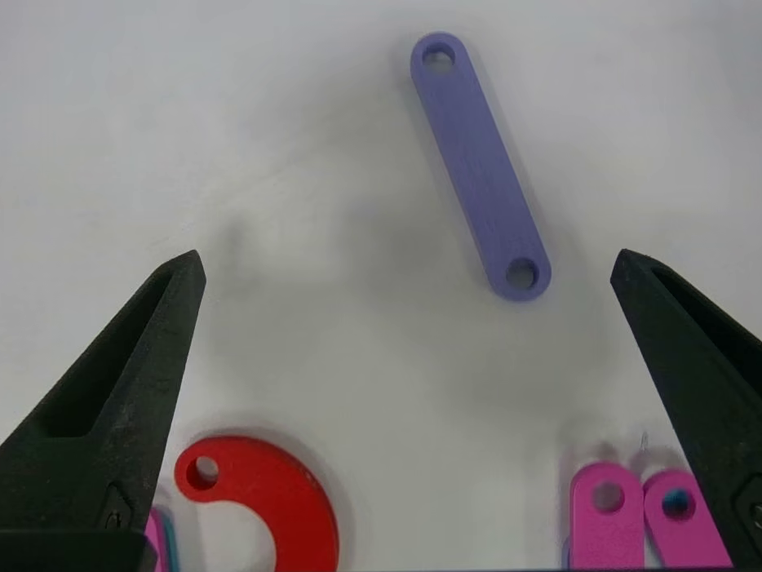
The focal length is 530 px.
**Question:** Depth to the purple strip, please. Use cm.
**Answer:** 16.1 cm

**Question:** How far apart, point to point, are the red C-curve located at column 263, row 511 and the purple strip located at column 479, row 165 (cm)?
**Answer:** 12.3 cm

**Question:** 4 cm of clearance, enough for the purple strip?
**Answer:** yes

